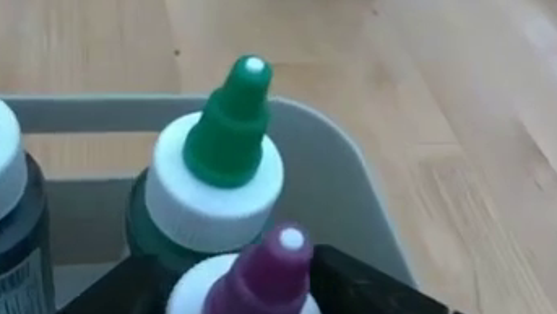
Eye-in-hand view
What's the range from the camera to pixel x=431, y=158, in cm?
About 27.4 cm from the camera.

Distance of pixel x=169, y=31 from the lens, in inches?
It's about 11.0 in away.

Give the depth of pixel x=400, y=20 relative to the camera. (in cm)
Estimated at 34.6 cm.

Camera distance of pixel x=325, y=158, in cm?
14.7 cm from the camera.

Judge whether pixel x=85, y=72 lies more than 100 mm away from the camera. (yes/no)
yes

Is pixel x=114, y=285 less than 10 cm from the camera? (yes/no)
yes

